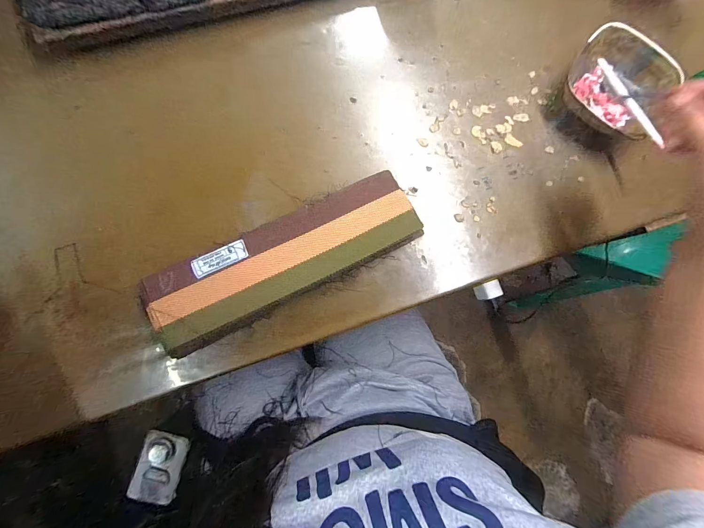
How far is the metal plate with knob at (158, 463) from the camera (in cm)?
79.7
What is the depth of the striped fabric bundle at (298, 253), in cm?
35.3
